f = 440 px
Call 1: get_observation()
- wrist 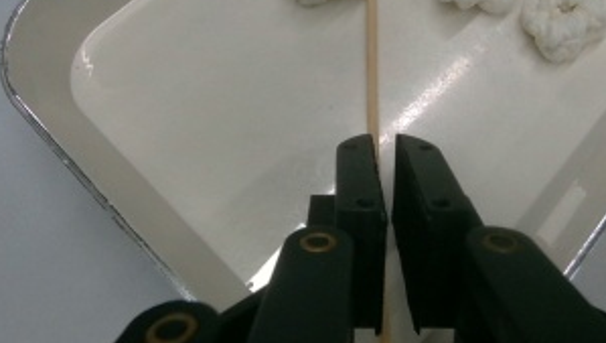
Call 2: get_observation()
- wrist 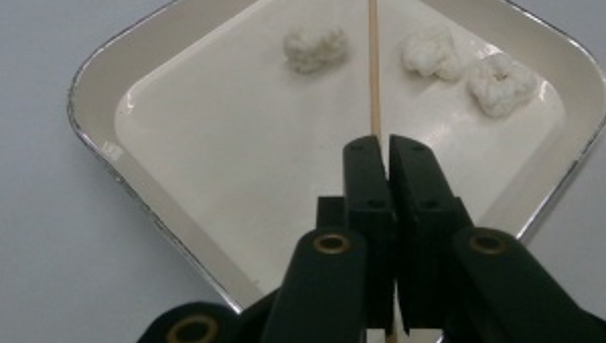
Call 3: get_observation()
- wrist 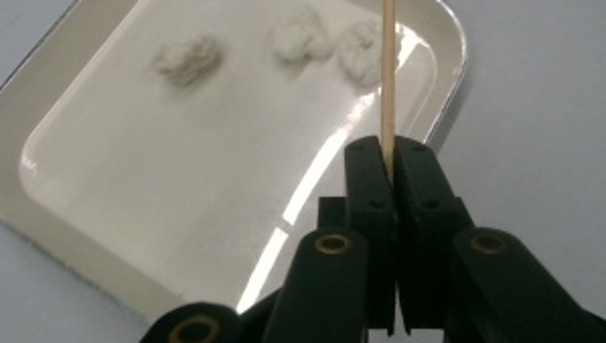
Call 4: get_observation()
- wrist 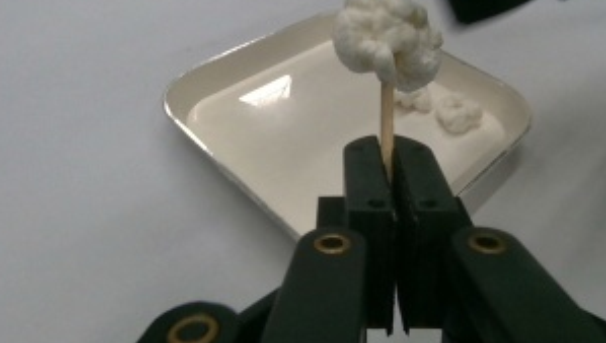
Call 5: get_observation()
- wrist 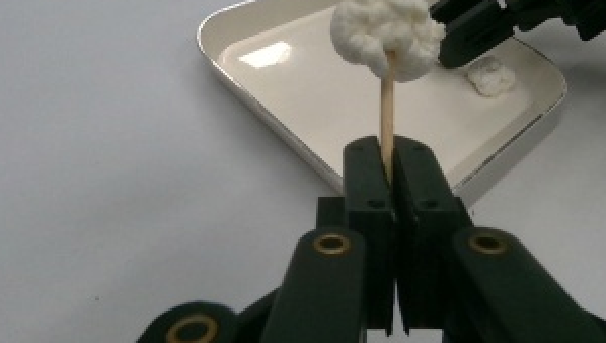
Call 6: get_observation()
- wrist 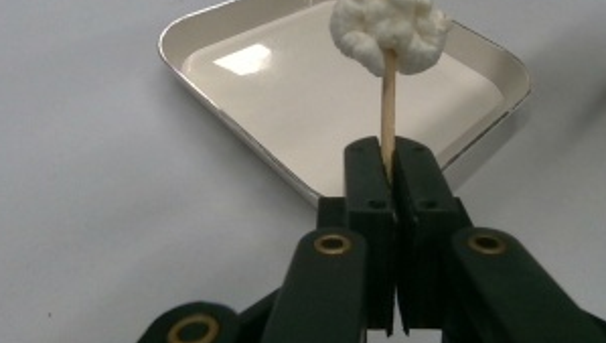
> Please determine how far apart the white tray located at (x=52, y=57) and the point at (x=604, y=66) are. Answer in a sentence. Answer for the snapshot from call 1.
That's roughly 15.8 centimeters.
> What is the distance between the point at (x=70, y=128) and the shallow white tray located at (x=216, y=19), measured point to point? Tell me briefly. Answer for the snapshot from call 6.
Looks like 9.1 centimeters.
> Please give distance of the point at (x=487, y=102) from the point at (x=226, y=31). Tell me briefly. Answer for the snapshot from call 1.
~8.0 centimeters
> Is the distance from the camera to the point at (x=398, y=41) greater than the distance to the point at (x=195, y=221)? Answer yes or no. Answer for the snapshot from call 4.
no
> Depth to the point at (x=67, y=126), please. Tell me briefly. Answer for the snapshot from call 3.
Depth: 18.3 centimeters.
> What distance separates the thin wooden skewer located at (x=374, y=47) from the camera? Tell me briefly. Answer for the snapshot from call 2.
Around 17.6 centimeters.
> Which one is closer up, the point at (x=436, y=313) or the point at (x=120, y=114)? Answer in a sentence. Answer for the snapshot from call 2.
That would be the point at (x=436, y=313).
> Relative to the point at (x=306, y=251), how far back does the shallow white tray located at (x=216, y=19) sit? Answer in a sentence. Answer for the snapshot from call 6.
It's 16.3 centimeters farther away.
